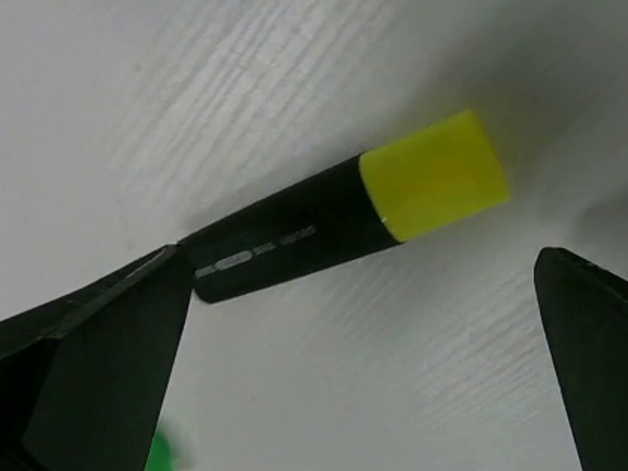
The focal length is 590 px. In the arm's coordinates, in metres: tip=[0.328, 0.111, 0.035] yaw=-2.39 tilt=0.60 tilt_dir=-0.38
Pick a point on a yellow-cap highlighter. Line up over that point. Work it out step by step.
Yellow-cap highlighter: pixel (391, 195)
Going straight down, the gripper lands at: (374, 240)
Gap right in the image: about 0.005 m
Gap up in the image: about 0.014 m
Image right, in the arm's axes = (cos(yaw), sin(yaw)) = (cos(-2.39), sin(-2.39)) = (-0.731, -0.683)
Image up, in the arm's axes = (-sin(yaw), cos(yaw)) = (0.683, -0.731)
Move = gap right * image right + gap up * image up = 0.005 * (-0.731, -0.683) + 0.014 * (0.683, -0.731) = (0.006, -0.014) m
New position = tip + move = (0.328, 0.111) + (0.006, -0.014) = (0.334, 0.097) m
Length of the move = sqrt(0.006^2 + (-0.014)^2) = 0.015 m
Already lined up (within 0.02 m)? 0.015 < 0.02, so yes
